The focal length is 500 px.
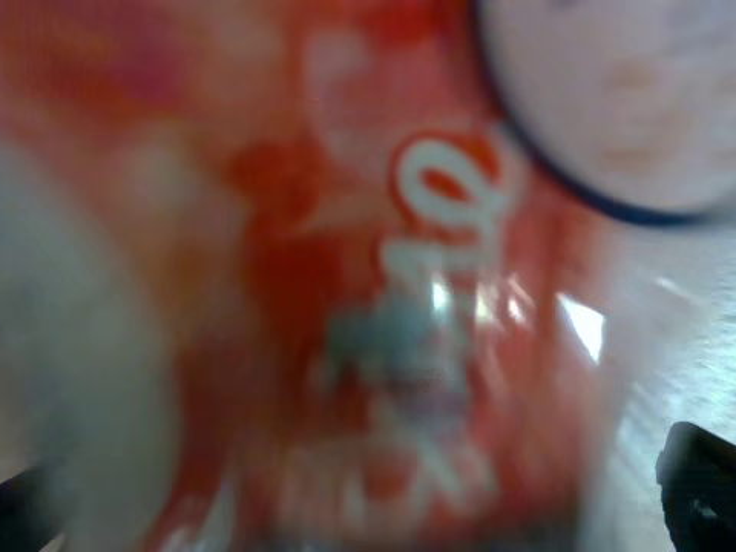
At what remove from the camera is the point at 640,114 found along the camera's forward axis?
83 mm

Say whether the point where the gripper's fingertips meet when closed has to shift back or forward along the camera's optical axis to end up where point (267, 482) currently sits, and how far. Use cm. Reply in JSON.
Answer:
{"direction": "forward", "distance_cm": 2.3}

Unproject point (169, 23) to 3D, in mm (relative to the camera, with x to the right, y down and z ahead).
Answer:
(-31, -39, 81)

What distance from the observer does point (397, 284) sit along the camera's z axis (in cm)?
9.7

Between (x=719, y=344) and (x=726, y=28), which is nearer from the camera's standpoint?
(x=726, y=28)

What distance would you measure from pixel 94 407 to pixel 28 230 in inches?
1.55

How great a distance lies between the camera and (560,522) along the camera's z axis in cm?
12.2

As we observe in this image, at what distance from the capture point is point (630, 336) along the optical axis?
0.101m

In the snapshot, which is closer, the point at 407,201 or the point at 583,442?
the point at 407,201

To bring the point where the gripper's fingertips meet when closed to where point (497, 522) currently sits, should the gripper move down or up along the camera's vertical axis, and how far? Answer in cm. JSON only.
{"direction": "down", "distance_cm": 2.8}

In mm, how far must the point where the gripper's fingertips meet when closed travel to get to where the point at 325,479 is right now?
32

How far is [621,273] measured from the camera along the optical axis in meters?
0.095

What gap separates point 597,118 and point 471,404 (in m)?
0.063

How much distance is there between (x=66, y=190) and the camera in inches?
3.63

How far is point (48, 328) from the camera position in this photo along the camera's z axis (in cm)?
10.4

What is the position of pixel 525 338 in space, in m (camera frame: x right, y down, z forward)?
(0.033, 0.013, 0.101)

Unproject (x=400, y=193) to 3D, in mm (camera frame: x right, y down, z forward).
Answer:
(6, -15, 90)

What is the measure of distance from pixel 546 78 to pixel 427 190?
0.028 meters

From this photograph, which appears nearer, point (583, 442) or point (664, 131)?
point (664, 131)

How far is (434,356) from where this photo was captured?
0.103 meters

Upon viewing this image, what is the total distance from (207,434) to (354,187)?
64 millimetres

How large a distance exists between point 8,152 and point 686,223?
12.2 cm

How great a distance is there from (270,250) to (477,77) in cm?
4.8

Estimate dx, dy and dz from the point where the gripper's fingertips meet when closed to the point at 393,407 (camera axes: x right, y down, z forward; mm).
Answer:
(-3, -6, 13)

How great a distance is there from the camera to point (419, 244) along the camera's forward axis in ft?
0.307
